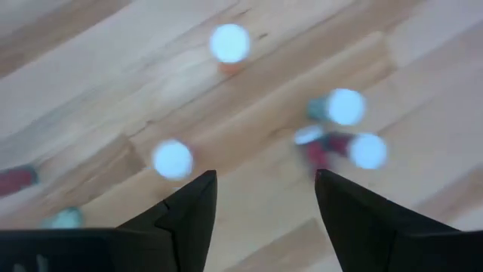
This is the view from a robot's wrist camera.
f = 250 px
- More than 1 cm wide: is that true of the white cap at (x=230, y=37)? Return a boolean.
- true
